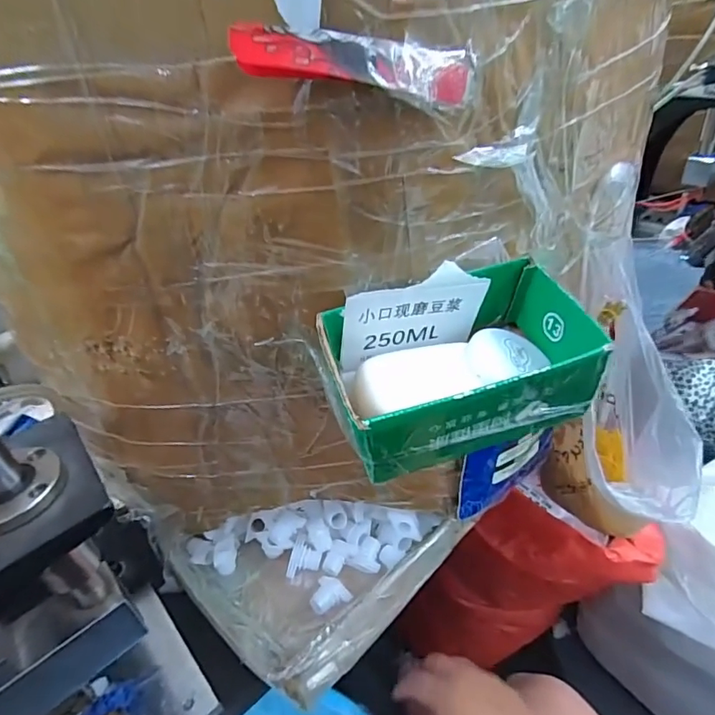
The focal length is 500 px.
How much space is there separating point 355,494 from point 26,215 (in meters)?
0.327

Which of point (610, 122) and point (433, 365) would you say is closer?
point (433, 365)

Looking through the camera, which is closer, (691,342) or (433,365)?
(433,365)

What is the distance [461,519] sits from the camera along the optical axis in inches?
18.88

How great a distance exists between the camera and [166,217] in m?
0.288

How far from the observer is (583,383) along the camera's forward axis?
284mm

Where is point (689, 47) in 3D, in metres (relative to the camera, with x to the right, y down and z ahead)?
(0.578, -0.541, 0.865)

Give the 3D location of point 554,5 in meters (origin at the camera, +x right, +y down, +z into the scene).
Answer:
(0.107, -0.191, 0.269)

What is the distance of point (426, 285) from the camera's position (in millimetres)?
298

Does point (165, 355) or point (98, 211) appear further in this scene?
point (165, 355)

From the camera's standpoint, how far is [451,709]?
0.452 metres

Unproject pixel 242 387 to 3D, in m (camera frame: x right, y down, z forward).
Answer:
(-0.086, 0.022, 0.373)

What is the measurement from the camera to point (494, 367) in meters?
0.304

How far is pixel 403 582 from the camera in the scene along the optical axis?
1.484 ft

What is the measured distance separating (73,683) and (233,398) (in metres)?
0.216

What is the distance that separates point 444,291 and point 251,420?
187 mm

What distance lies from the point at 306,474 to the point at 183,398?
0.124 meters

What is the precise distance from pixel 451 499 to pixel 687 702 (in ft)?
2.460

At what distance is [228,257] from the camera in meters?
0.301

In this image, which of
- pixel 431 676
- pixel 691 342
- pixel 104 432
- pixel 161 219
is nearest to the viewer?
pixel 161 219

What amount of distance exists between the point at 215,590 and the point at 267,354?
0.891ft

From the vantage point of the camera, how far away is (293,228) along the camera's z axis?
0.292 m

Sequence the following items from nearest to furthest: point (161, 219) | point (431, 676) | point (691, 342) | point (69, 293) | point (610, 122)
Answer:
point (161, 219) → point (69, 293) → point (610, 122) → point (431, 676) → point (691, 342)
